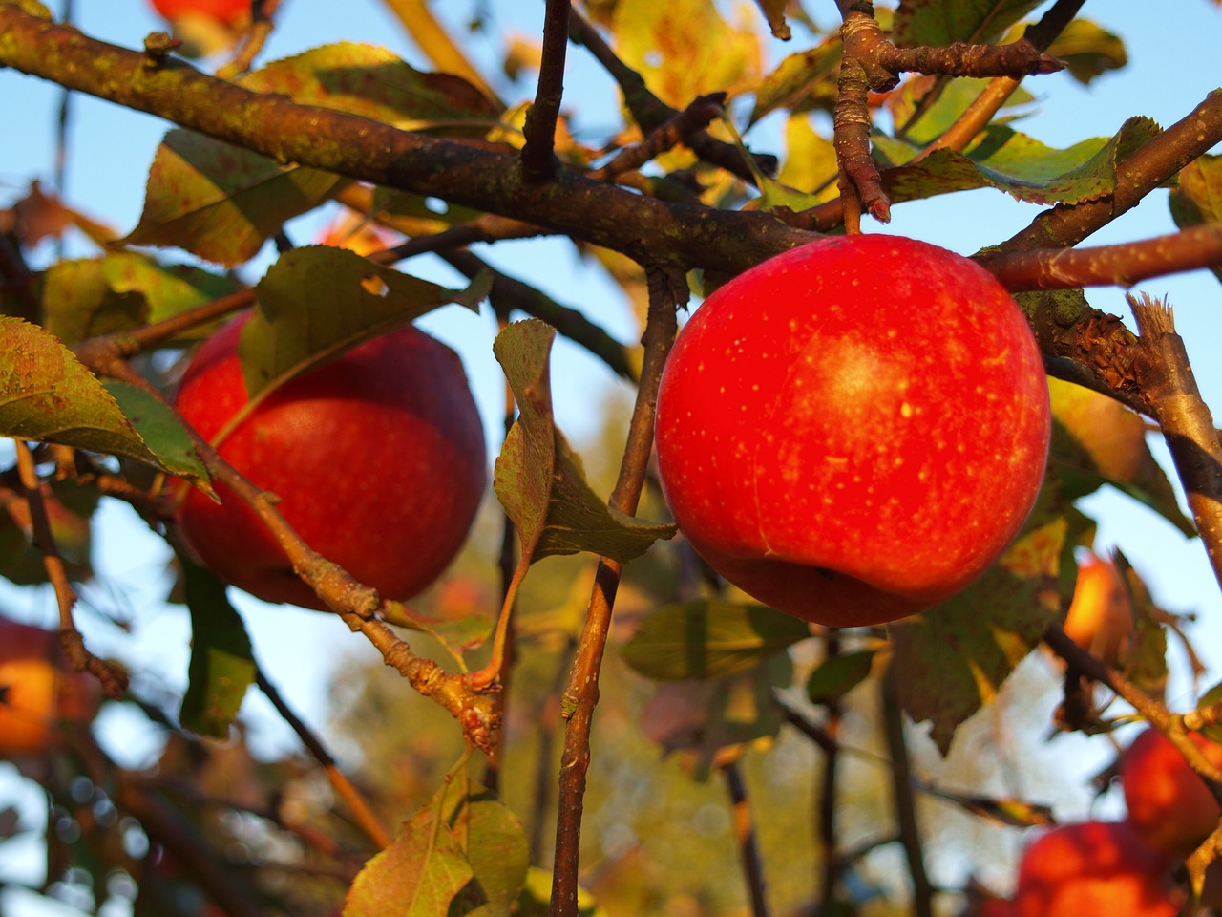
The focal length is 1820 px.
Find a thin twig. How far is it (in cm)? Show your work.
Pixel: (60, 580)
Opposite edges: (16, 443), (114, 697)
Size in pixels = sqrt((114 - 16)^2 + (697 - 443)^2) = 272 px
Real size: about 6.3 cm
Distance from the camera = focal length * real size / size in pixels = 1820 * 6.3 / 272 = 42.2 cm
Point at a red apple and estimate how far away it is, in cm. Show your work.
Pixel: (854, 429)
Opposite edges: (689, 540), (1020, 315)
Size in pixels = sqrt((1020 - 689)^2 + (540 - 315)^2) = 400 px
Real size: about 7.3 cm
Distance from the camera = focal length * real size / size in pixels = 1820 * 7.3 / 400 = 33.2 cm
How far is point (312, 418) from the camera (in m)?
0.462
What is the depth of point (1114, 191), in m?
0.346
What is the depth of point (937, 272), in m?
0.337
